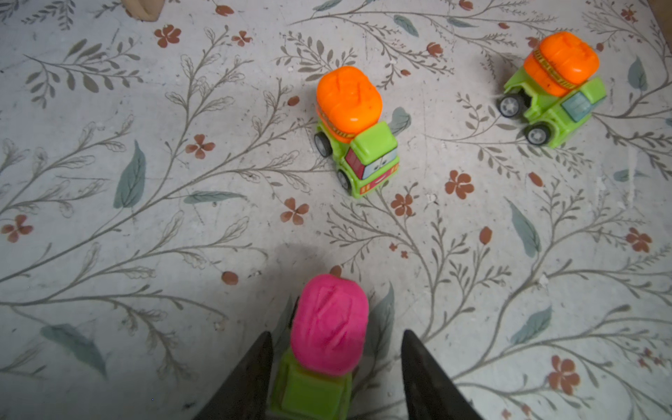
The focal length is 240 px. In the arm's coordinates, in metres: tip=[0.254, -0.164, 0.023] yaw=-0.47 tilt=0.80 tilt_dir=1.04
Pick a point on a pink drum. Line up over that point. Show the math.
Pink drum: at (329, 324)
Spot straight below the gripper: (334, 346)
Offset right in the picture ≈ -0.004 m
Offset up in the picture ≈ 0.009 m
Picture right, in the arm's axes = (cos(yaw), sin(yaw)) = (cos(-0.47), sin(-0.47)) = (0.892, -0.453)
Picture up, in the arm's axes = (-sin(yaw), cos(yaw)) = (0.453, 0.892)
Move = offset right × picture right + offset up × picture up = -0.004 × (0.892, -0.453) + 0.009 × (0.453, 0.892) = (0.001, 0.010) m
Goal = tip + move = (0.254, -0.164) + (0.001, 0.010) = (0.255, -0.154) m
Distance to move = √(0.001² + 0.010²) = 0.010 m
Lined up before moving (within 0.02 m)? 0.010 < 0.02, so yes
